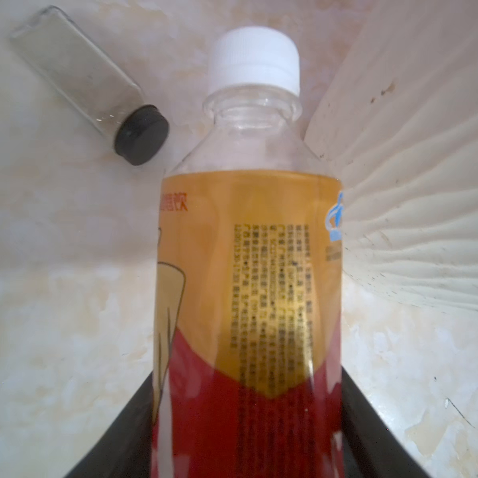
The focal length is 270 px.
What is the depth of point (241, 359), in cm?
6.6
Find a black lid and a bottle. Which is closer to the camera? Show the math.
Black lid: at (142, 133), depth ≈ 18.5 cm
Bottle: at (245, 417), depth ≈ 6.5 cm
Comparison: 6.5 < 18.5
Closer to the camera: bottle
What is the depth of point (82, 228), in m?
0.198
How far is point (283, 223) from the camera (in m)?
0.069
